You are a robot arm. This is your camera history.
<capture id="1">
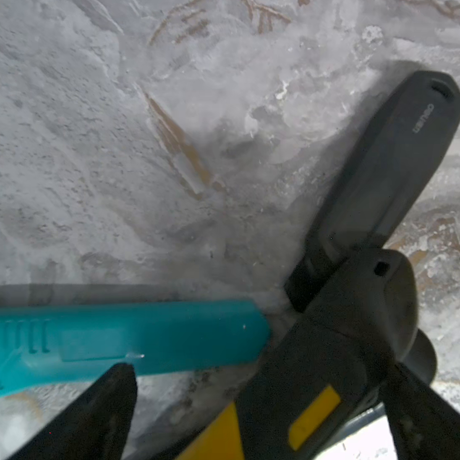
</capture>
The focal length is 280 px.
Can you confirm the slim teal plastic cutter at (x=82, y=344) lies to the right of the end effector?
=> no
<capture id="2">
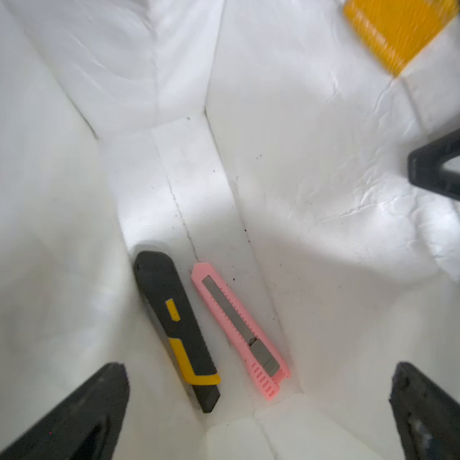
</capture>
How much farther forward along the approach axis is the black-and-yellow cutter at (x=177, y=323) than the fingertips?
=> 13.3 cm
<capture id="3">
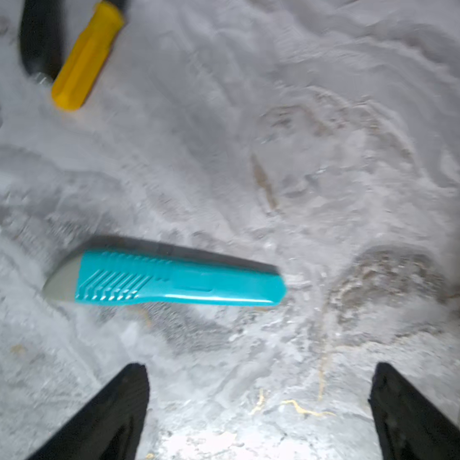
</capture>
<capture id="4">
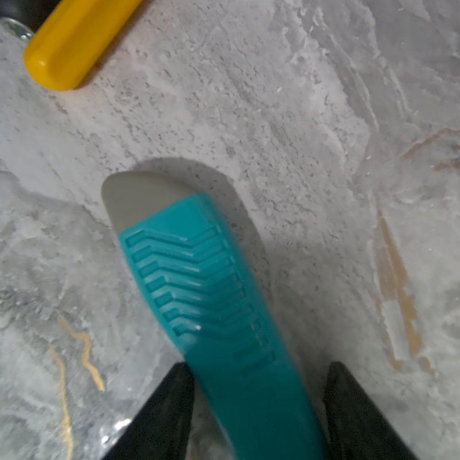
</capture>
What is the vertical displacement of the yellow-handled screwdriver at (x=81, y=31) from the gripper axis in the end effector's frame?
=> up by 9.9 cm
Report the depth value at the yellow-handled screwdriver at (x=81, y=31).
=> 9.5 cm
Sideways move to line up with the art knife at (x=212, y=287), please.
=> left by 1.4 cm
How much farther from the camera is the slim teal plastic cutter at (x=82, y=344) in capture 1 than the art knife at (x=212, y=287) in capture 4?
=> 3.3 cm
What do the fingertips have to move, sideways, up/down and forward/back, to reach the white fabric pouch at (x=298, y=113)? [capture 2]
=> right by 2.6 cm; up by 6.4 cm; forward by 14.1 cm
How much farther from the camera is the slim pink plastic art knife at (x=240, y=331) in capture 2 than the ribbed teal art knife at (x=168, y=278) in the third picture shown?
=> 9.4 cm
